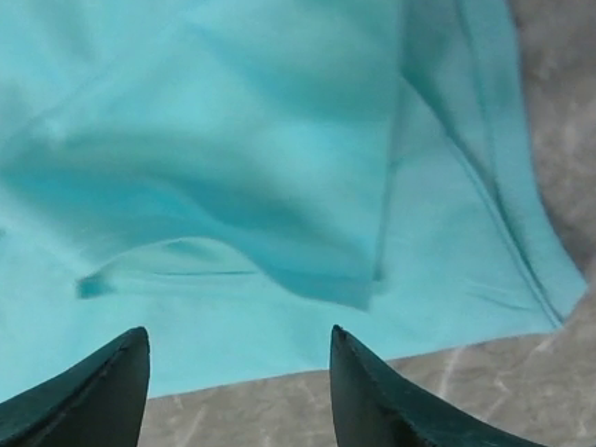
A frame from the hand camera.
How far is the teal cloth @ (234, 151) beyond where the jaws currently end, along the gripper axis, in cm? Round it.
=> 10
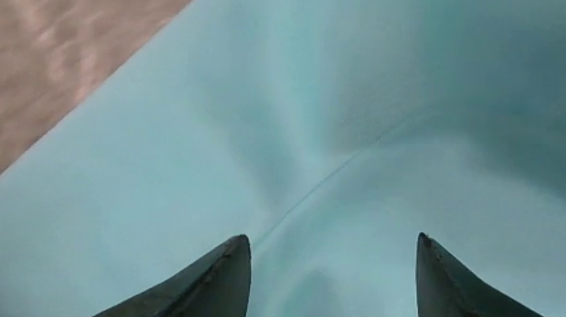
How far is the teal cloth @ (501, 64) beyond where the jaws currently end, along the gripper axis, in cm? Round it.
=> 5
